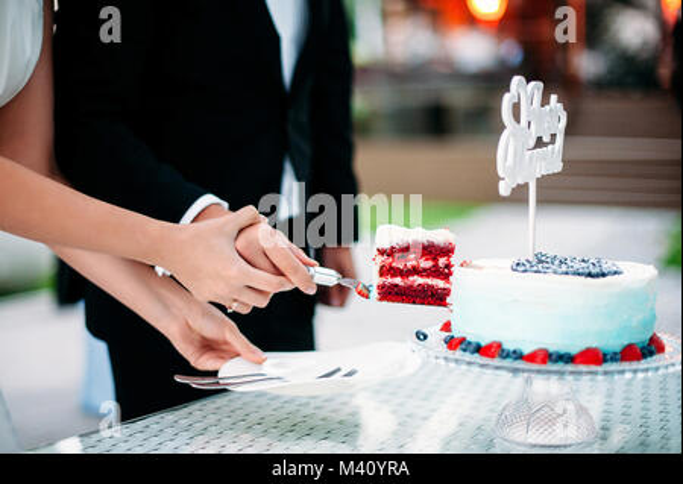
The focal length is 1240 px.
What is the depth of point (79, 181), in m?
1.425
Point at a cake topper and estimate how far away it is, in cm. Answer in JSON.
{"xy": [525, 140], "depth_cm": 136.0}
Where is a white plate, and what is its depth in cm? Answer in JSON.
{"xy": [325, 361], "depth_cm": 140.9}
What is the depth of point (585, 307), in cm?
134.6
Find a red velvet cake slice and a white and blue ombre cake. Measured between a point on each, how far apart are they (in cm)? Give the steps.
Red velvet cake slice: pixel (413, 266), depth ≈ 143.9 cm
White and blue ombre cake: pixel (554, 304), depth ≈ 134.7 cm
Offset in the image plane ≈ 15.3 cm
Depth offset = 143.9 - 134.7 = 9.2 cm
Distance = sqrt(offset in the image plane^2 + depth offset^2) = sqrt(15.3^2 + 9.2^2) = 17.9 cm
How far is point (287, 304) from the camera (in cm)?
171.0
